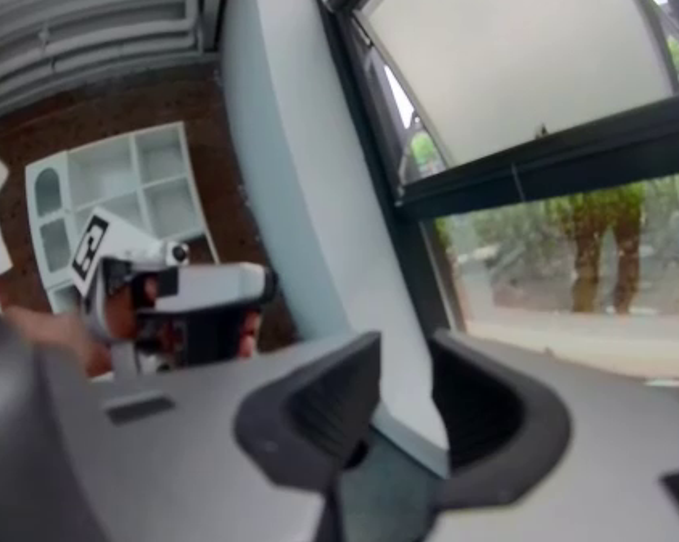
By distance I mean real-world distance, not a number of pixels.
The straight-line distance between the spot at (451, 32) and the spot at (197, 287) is 0.905 m.
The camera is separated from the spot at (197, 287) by 0.147 m.
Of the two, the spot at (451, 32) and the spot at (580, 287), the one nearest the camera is the spot at (451, 32).
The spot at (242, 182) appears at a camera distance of 1.668 m.
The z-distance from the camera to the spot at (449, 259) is 0.946 m.
